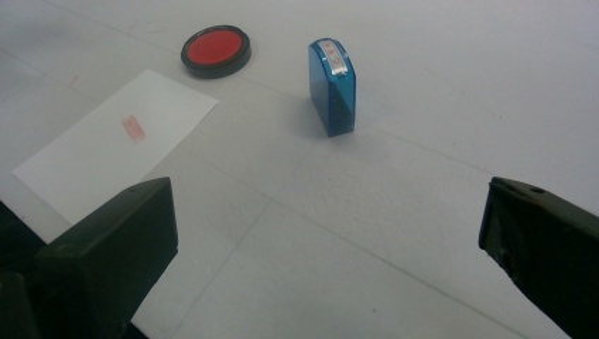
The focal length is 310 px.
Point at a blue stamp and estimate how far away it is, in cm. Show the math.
Position in the image: (332, 86)
Edge pixels: (331, 38), (334, 135)
Span in the image = √((334 − 331)² + (135 − 38)²) = 97 px
Real span ≈ 7.0 cm
Depth = focal length × real span / span in the image = 310 × 7.0 / 97 = 22.4 cm
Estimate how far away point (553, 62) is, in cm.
26.2
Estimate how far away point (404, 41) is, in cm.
29.8
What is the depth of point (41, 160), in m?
0.257
